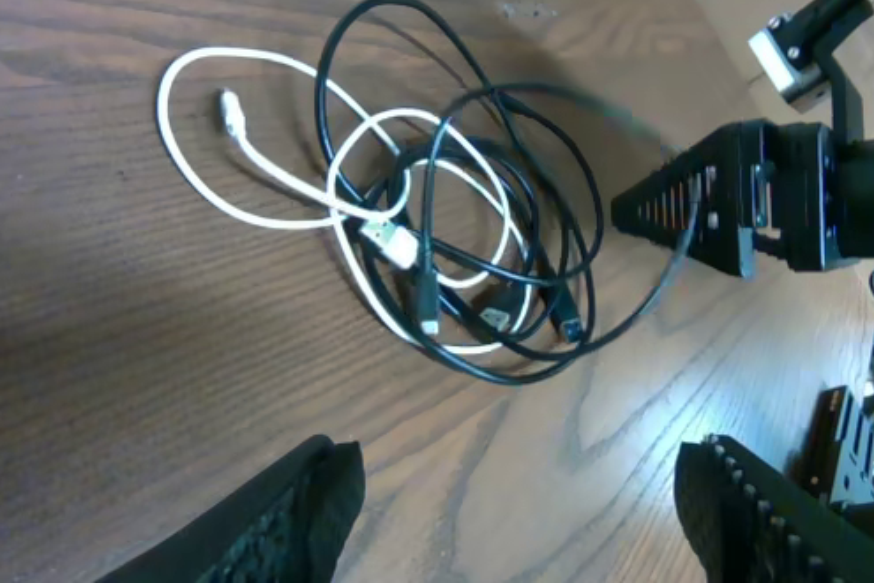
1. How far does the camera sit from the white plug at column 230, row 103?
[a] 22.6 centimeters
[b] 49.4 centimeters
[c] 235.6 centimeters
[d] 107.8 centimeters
[a]
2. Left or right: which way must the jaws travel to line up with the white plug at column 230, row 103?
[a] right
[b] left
[b]
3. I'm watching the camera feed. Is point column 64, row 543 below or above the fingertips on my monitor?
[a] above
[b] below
[b]
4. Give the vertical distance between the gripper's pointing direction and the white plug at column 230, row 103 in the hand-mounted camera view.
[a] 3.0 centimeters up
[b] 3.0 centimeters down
[a]
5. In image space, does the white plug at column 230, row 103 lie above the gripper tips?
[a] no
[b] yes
[b]
